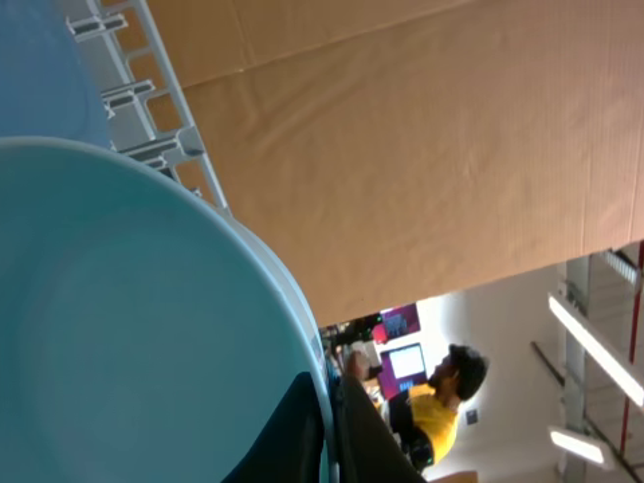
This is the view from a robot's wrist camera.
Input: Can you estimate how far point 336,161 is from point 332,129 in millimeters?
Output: 44 millimetres.
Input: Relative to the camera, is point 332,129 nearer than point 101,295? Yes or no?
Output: No.
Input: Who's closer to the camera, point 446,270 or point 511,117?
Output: Point 511,117.
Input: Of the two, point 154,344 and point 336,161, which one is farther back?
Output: Point 336,161.
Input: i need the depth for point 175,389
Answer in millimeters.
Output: 128 millimetres.
